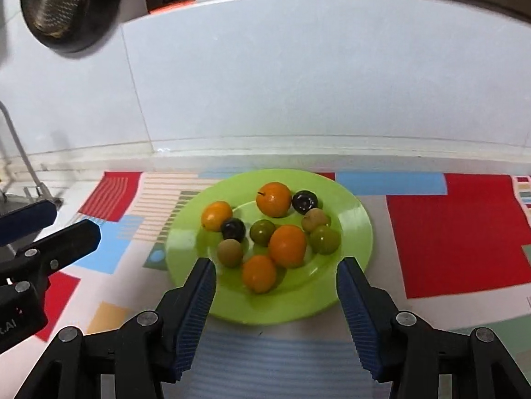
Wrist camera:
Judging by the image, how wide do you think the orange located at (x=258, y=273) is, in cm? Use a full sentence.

The orange located at (x=258, y=273) measures 3.1 cm across.

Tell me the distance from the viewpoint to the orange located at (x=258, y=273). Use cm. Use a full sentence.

The range from the camera to the orange located at (x=258, y=273) is 23.9 cm.

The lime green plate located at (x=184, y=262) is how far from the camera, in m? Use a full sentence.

The distance from the camera to the lime green plate located at (x=184, y=262) is 0.271 m.

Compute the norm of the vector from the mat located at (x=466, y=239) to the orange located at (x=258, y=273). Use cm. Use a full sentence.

The direct distance between the mat located at (x=466, y=239) and the orange located at (x=258, y=273) works out to 23.8 cm.

